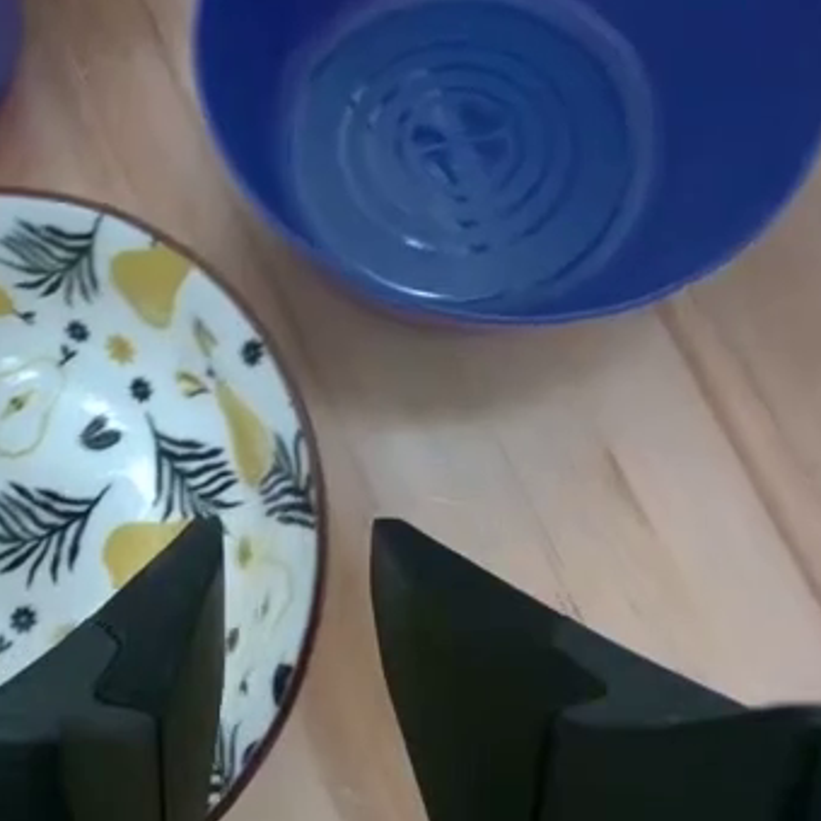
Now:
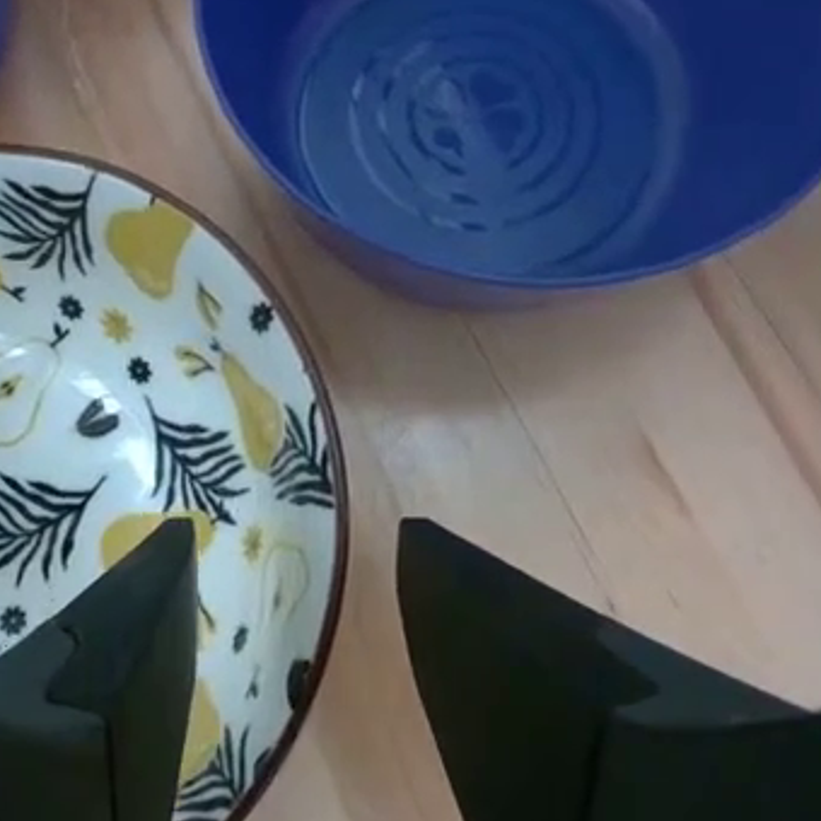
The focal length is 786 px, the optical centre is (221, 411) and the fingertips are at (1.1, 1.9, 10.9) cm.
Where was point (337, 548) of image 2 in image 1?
[318, 564]
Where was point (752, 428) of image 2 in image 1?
[708, 443]
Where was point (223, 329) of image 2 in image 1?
[217, 359]
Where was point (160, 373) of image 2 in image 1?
[160, 392]
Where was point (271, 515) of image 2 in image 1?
[260, 529]
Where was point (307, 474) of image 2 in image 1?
[292, 496]
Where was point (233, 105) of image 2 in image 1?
[227, 144]
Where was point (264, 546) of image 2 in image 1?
[254, 557]
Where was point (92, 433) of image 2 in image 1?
[97, 446]
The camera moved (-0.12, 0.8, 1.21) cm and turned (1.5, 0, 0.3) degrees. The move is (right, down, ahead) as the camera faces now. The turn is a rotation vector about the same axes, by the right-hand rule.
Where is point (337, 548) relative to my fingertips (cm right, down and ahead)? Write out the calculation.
In image 1: (318, 564)
Lens distortion: small
Corrected for the turn = (318, 564) rotated by (-1.5, 0, -0.3) degrees = (319, 585)
Disparity in y = 585 - 548 = 37 px
Pixels from centre = 585 - 411 = 174 px
Depth = (focal length * move down - pixels from centre * move ahead) / disparity = (786 * 0.8 - 174 * 1.21) / 37 = (628.8 - 210.54) / 37 = 418.26 / 37 = 11.3 cm
Right of the camera = (x - centre x) * depth / focal length = (337 - 221) * 11.3 / 786 = 1.7 cm
Down from the camera = (y - centre y) * depth / focal length = (548 - 411) * 11.3 / 786 = 2.0 cm
Offset = (right, down, depth) - fingertips = (1.7, 2.0, 11.3) - (1.1, 1.9, 10.9) = (0.6, 0.1, 0.4) cm
Would closing now pinch that exact spot? yes
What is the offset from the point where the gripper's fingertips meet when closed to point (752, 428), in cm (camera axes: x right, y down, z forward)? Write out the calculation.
In image 1: (708, 443)
Lens distortion: small
Corrected for the turn = (708, 443) rotated by (-1.5, 0, -0.3) degrees = (709, 461)
Disparity in x = 709 - 752 = -43 px
Pixels from centre = 709 - 221 = 488 px
Depth = (focal length * move right - pixels from centre * move ahead) / disparity = (786 * (-0.12) - 488 * 1.21) / (-43) = (-94.32 - 590.48) / (-43) = -684.8 / (-43) = 15.9 cm
Right of the camera ~ 10.9 cm
Down from the camera ~ 0.4 cm
Offset = (right, down, depth) - fingertips = (10.9, 0.4, 15.9) - (1.1, 1.9, 10.9) = (9.8, -1.5, 5.0) cm
Would closing now pinch that exact spot? no
